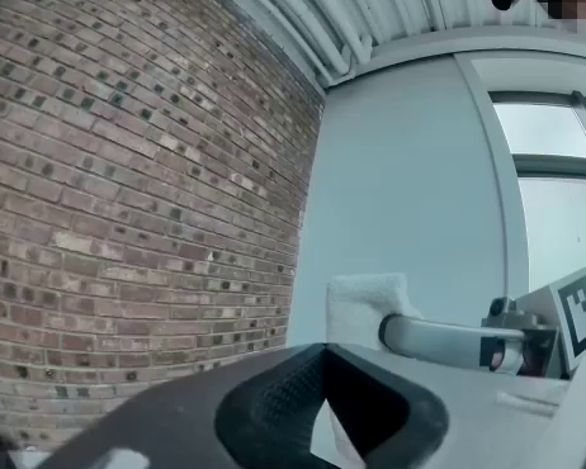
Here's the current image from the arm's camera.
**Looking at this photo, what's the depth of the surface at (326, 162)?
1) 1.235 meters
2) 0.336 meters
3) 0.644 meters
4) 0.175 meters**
1) 1.235 meters

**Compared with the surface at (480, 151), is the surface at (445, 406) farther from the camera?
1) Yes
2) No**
2) No

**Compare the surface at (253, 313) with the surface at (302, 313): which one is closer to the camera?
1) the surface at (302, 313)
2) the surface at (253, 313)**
2) the surface at (253, 313)

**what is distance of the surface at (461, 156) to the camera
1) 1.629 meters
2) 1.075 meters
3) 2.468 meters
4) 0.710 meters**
4) 0.710 meters

